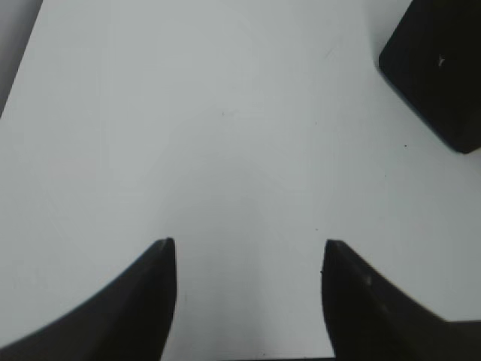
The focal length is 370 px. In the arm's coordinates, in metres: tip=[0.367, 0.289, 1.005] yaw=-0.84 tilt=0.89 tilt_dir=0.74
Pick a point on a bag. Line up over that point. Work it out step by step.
Bag: at (436, 68)
Spot straight below the gripper: (247, 341)
Error right in the picture ≈ 0.182 m
Error up in the picture ≈ 0.236 m
Picture right, in the arm's axes = (cos(yaw), sin(yaw)) = (cos(-0.84), sin(-0.84)) = (0.667, -0.745)
Picture up, in the arm's axes = (-sin(yaw), cos(yaw)) = (0.745, 0.667)
Move = error right × picture right + error up × picture up = 0.182 × (0.667, -0.745) + 0.236 × (0.745, 0.667) = (0.297, 0.022) m
Target = tip + move = (0.367, 0.289) + (0.297, 0.022) = (0.664, 0.311) m
Length of the move = √(0.297² + 0.022²) = 0.298 m
Lined up before the move (within 0.02 m)? 0.298 ≥ 0.02, so no
